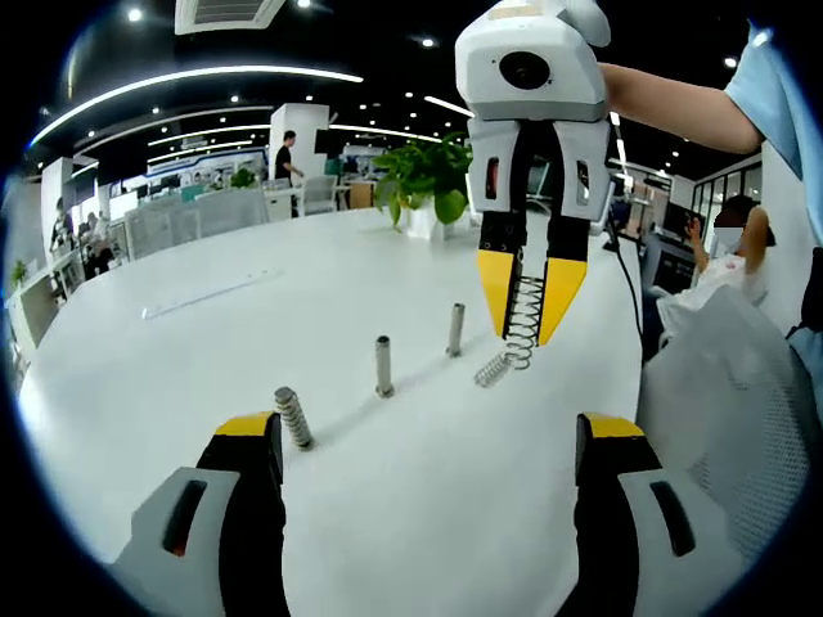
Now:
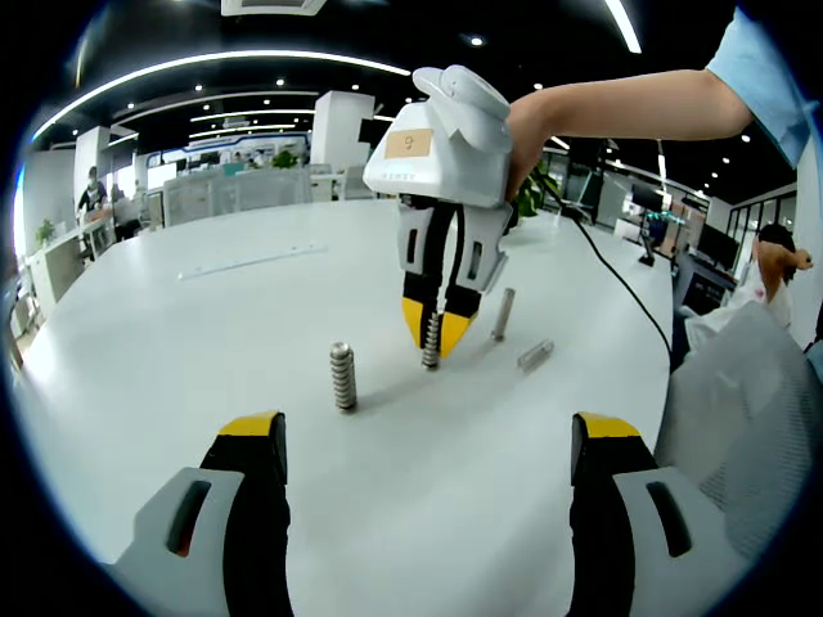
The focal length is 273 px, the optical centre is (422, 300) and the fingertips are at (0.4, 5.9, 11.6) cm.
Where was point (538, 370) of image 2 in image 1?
[500, 382]
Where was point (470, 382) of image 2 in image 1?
[428, 403]
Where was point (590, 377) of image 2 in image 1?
[560, 380]
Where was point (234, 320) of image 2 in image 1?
[200, 359]
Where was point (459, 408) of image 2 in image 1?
[420, 430]
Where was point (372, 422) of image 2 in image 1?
[332, 454]
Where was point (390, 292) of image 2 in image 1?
[346, 315]
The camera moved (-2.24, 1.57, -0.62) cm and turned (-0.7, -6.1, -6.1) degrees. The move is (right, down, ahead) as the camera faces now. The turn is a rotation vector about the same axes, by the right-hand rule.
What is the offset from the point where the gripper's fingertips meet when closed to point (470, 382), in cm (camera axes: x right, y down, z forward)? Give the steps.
Same point in image 1: (428, 403)
Lens distortion: too large to triangulate
Depth by eye: about 22.8 cm
Right of the camera: about 4.2 cm
Down from the camera: about 7.2 cm
From the fingertips = (right, down, depth) - fingertips = (4.2, 7.2, 22.8) - (0.4, 5.9, 11.6) = (3.8, 1.3, 11.2) cm
Between the fingers? no
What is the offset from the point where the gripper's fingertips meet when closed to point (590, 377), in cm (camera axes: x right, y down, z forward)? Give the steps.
Same point in image 1: (560, 380)
Lens distortion: significant, but it mostly cancels in the depth
With the camera's turn undone = (560, 380) rotated by (0.7, 6.1, 6.1) degrees = (588, 398)
Disparity in y = 398 - 377 = 21 px
Pixels from centre = 398 - 300 = 98 px
Depth = (focal length * move down - pixels from centre * move ahead) / disparity = (273 * 1.57 - 98 * (-0.62)) / 21 = (428.61 - (-60.76)) / 21 = 489.37 / 21 = 23.3 cm
Right of the camera: about 17.3 cm
Down from the camera: about 7.9 cm
From the fingertips = (right, down, depth) - fingertips = (17.3, 7.9, 23.3) - (0.4, 5.9, 11.6) = (16.9, 2.0, 11.7) cm
Between the fingers? no
